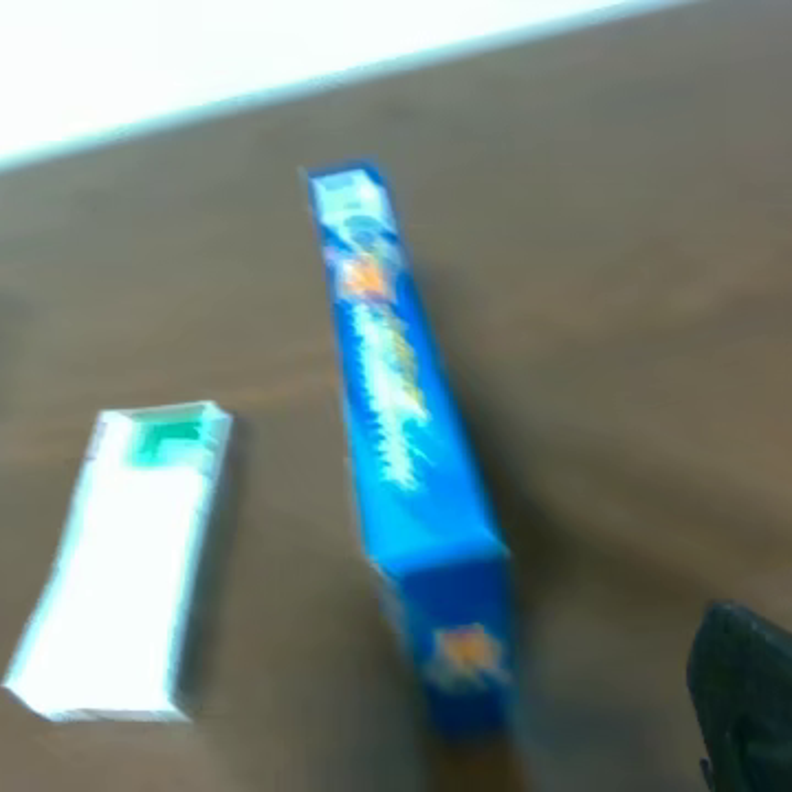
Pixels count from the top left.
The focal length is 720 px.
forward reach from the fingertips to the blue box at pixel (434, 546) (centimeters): 4.9
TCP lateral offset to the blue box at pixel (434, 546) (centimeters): right: 2.0
